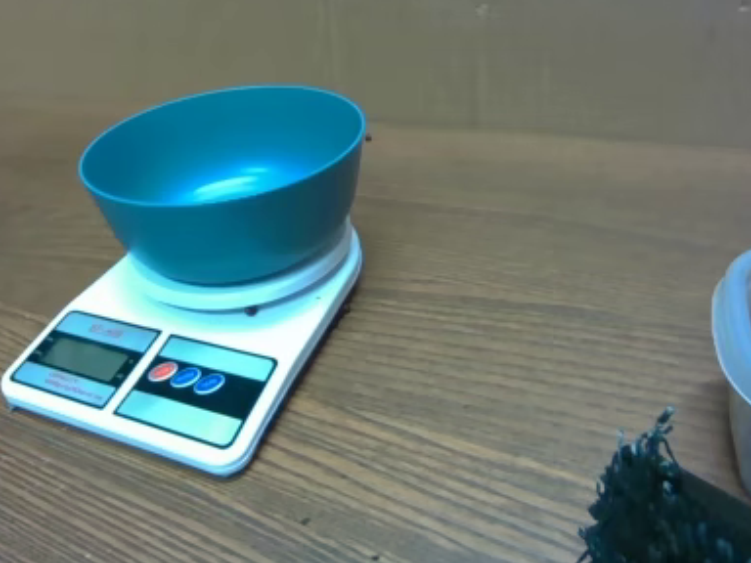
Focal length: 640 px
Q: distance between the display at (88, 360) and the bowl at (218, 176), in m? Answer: 0.164 m
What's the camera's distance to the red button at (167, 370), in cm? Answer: 33.1 cm
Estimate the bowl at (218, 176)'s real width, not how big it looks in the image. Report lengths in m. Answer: 0.136 m
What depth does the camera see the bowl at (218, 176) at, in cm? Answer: 45.2 cm
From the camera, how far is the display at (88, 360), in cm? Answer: 34.7 cm
